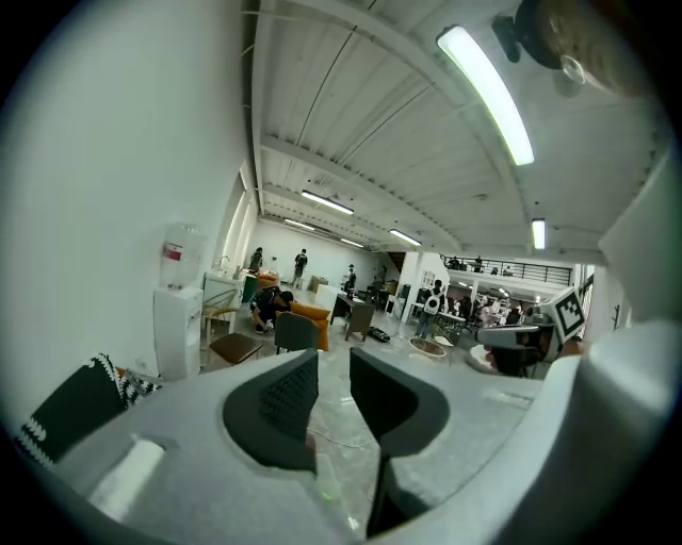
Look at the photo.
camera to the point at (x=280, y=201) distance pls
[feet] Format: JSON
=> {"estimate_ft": 15.0}
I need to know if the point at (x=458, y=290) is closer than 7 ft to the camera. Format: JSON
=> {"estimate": false}
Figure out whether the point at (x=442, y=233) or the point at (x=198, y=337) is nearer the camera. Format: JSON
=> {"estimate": "point at (x=198, y=337)"}
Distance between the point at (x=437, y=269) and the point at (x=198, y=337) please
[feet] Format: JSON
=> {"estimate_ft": 18.3}
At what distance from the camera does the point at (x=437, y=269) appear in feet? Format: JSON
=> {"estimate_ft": 15.3}
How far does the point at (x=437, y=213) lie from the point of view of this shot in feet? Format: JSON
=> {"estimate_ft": 10.2}
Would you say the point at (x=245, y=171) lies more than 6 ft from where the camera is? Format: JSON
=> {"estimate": true}
